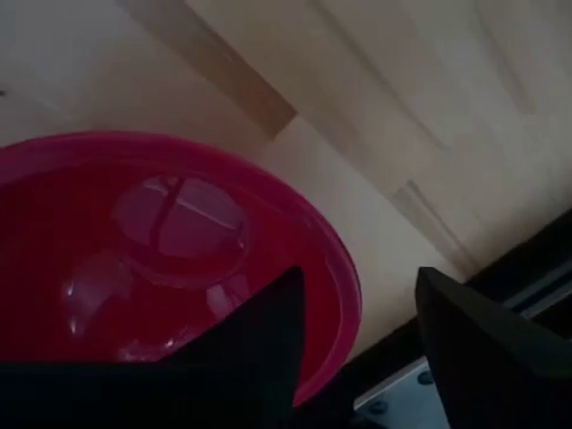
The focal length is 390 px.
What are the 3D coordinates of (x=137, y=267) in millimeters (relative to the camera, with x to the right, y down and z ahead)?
(-50, 18, 135)

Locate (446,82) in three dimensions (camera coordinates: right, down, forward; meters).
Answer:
(0.054, -0.044, 0.125)

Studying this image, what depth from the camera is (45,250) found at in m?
0.119

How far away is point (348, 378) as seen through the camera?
0.197 metres

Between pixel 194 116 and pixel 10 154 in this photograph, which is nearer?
pixel 10 154

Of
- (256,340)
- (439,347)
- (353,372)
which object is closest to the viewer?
(256,340)

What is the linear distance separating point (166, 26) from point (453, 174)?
0.110 metres

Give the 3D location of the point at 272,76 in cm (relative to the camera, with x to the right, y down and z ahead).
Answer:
(-0.4, -4.3, 12.2)

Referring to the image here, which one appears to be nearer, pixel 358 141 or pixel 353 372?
pixel 358 141

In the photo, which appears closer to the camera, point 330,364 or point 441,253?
point 330,364

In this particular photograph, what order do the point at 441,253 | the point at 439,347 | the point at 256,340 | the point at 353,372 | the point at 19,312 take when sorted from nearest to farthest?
the point at 256,340
the point at 439,347
the point at 19,312
the point at 441,253
the point at 353,372

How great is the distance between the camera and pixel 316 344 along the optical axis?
12.1cm

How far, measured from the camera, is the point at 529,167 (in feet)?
0.472

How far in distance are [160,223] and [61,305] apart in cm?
4.0

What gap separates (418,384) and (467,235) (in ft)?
0.256

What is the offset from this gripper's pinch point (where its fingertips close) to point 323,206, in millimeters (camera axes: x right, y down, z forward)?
(-6, -22, 41)

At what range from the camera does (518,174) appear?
0.145 metres

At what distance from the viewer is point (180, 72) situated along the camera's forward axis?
0.393 ft

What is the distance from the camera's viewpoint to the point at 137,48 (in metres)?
0.116

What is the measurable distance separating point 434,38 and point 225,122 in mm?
72

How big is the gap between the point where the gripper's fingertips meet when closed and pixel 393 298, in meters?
0.080

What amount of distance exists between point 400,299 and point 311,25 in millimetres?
126

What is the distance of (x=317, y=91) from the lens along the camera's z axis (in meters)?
0.125

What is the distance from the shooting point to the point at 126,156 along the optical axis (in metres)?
0.083

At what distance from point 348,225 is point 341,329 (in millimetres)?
51

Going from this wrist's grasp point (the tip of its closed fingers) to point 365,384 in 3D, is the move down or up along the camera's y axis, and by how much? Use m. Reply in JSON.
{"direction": "down", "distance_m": 0.066}

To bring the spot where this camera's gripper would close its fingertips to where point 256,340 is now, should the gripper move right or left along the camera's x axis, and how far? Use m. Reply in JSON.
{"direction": "left", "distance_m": 0.026}
